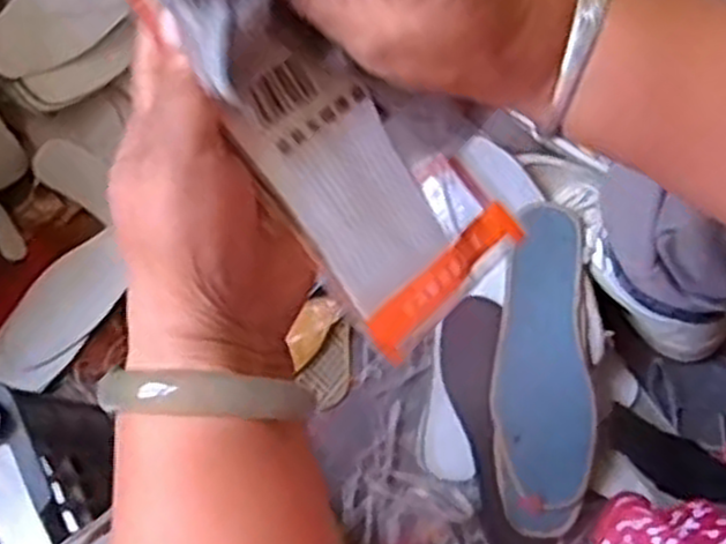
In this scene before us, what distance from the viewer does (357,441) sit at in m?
0.81

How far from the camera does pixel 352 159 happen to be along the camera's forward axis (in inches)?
13.05

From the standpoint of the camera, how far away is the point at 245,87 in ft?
1.03

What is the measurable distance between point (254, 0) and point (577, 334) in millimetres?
553

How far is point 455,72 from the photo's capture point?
292 mm

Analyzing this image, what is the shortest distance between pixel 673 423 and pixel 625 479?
6.7cm

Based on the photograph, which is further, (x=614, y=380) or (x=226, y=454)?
(x=614, y=380)

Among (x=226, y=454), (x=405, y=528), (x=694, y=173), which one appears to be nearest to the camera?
(x=226, y=454)

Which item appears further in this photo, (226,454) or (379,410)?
(379,410)

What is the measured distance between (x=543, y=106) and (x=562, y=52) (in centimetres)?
2.3

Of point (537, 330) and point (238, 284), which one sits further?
point (537, 330)

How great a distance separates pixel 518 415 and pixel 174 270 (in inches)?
21.69

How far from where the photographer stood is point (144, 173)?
285 millimetres

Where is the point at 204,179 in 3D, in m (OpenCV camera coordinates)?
(-0.050, -0.029, 0.282)

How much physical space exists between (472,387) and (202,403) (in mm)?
531

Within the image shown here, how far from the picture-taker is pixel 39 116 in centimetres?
78.5

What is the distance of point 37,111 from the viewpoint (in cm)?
78.0

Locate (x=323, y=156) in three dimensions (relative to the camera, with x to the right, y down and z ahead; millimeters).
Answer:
(-14, -42, 326)

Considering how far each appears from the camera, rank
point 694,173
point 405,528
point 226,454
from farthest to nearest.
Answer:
point 405,528 > point 694,173 > point 226,454

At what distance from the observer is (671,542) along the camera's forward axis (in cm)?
30.5

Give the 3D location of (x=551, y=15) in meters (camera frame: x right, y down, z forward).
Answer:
(0.062, -0.084, 0.292)

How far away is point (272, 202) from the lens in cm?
31.7

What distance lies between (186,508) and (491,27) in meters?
0.18
